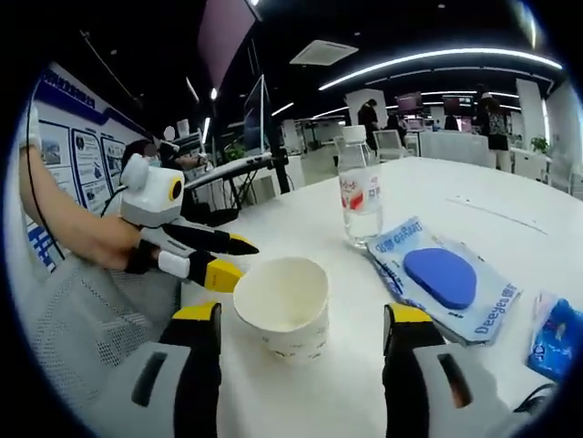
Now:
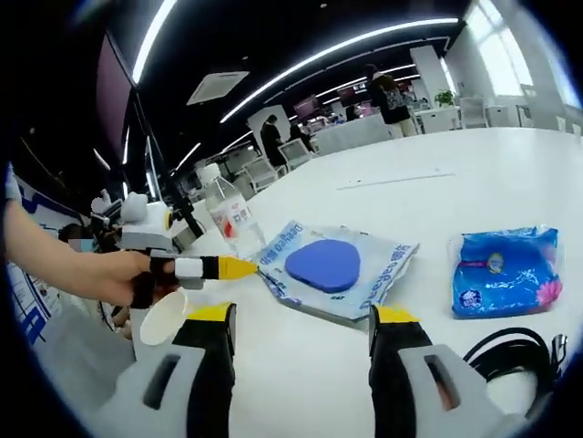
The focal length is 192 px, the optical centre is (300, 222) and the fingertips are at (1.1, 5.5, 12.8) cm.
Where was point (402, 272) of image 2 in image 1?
[509, 310]
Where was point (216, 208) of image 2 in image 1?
[346, 173]
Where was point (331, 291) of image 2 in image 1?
[448, 306]
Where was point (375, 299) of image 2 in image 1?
[492, 329]
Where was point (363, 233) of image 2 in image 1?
[479, 257]
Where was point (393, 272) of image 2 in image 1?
[506, 308]
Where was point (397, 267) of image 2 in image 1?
[508, 304]
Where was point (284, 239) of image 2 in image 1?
[404, 233]
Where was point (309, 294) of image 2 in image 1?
[427, 301]
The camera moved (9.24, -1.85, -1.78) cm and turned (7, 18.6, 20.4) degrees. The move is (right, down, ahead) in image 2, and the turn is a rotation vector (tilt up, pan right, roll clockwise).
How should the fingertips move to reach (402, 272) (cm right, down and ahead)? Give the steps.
Match in image 1: (509, 310)
Lens distortion: too large to triangulate
Depth by eye ≈ 16.0 cm
Right of the camera ≈ 9.7 cm
Down from the camera ≈ 4.8 cm
From the fingertips = (right, down, depth) - fingertips = (9.7, 4.8, 16.0) - (1.1, 5.5, 12.8) = (8.6, -0.7, 3.2) cm
Would the fingertips close on that exact spot? no
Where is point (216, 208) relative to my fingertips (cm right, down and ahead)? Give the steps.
Match in image 1: (346, 173)
Lens distortion: too large to triangulate
Depth by eye ≈ 26.6 cm
Right of the camera ≈ -12.4 cm
Down from the camera ≈ -2.0 cm
From the fingertips = (right, down, depth) - fingertips = (-12.4, -2.0, 26.6) - (1.1, 5.5, 12.8) = (-13.5, -7.5, 13.8) cm
Would the fingertips close on that exact spot? no
